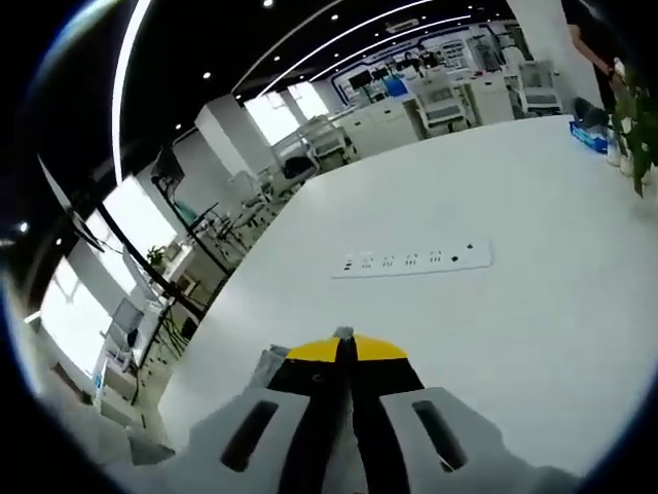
Question: Estimate how far from the lens the spot at pixel (161,208) is.
Answer: ~3.35 m

Question: which one is more distant the spot at pixel (513,324) or the spot at pixel (241,316)
Answer: the spot at pixel (241,316)

Question: Give me the range from the camera to the spot at pixel (307,81).
Answer: ~5.59 m

